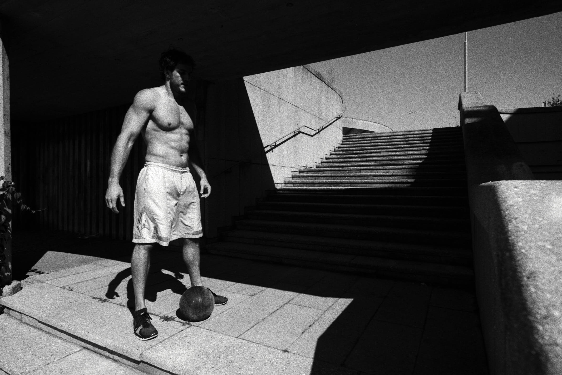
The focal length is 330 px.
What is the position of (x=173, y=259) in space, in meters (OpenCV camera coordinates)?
(-1.70, 1.14, 5.11)

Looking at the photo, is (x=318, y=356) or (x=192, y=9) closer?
(x=318, y=356)

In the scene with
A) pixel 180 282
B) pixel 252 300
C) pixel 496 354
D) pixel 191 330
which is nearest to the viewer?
pixel 496 354

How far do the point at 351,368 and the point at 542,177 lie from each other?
308 inches

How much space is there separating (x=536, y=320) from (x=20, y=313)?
3.84 m

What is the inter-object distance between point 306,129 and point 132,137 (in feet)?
22.9

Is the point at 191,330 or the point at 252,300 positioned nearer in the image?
the point at 191,330

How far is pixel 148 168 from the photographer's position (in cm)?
271

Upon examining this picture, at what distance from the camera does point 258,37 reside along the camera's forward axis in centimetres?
409

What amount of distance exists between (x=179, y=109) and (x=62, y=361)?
2122mm

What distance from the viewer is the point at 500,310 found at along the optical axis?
49.0 inches

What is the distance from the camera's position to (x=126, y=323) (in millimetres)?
2613

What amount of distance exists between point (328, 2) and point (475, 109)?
3314mm

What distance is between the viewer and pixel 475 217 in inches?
99.8

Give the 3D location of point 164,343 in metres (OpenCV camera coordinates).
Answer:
(-0.82, 1.10, 2.28)

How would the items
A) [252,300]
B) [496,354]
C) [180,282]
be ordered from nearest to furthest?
1. [496,354]
2. [252,300]
3. [180,282]

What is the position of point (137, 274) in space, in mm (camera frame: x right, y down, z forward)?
(-1172, 714, 2638)

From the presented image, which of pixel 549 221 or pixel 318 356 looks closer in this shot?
pixel 549 221

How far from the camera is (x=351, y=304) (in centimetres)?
314

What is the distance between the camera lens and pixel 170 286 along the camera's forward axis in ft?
12.2

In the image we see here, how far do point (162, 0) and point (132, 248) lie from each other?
4392mm

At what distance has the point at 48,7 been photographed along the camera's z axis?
3.48 meters

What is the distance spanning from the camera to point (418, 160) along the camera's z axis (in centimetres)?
784
